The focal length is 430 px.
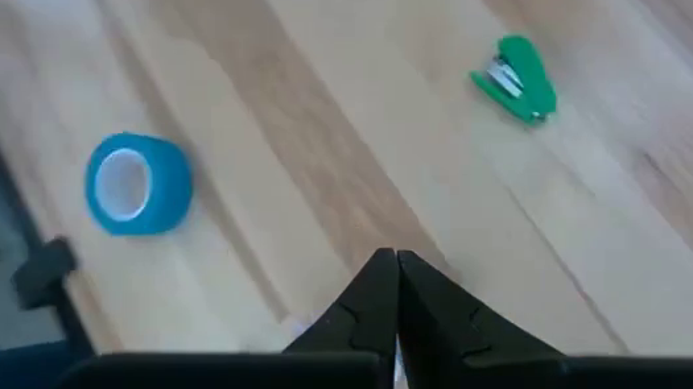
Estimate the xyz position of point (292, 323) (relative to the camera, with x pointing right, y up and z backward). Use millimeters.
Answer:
(-30, -72, -239)

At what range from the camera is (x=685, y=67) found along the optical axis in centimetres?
17.5

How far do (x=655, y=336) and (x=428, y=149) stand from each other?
0.418 feet

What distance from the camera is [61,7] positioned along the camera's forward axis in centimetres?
31.0

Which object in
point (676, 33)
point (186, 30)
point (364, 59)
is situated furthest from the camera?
point (186, 30)

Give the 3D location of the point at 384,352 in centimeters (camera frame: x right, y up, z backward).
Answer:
(0.5, -2.1, -5.8)

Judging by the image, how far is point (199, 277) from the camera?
0.860 feet

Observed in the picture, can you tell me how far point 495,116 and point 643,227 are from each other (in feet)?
0.260

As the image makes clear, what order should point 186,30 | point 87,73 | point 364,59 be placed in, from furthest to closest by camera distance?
1. point 87,73
2. point 186,30
3. point 364,59

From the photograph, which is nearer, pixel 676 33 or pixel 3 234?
pixel 676 33

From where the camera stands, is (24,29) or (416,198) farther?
(24,29)

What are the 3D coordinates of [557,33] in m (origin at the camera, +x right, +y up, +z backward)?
(0.096, 0.073, -0.192)

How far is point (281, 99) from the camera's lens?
0.243m

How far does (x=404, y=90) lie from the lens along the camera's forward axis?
218 mm

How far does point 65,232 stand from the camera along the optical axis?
0.305m

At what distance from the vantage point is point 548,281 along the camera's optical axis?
19.3cm

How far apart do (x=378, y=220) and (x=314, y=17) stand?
0.385 ft

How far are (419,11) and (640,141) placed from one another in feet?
0.391

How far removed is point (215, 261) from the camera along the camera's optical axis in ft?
0.847

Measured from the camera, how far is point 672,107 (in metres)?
0.176

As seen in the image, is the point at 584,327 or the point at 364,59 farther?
the point at 364,59

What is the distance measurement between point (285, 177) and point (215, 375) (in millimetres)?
209

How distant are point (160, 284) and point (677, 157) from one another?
0.932 feet
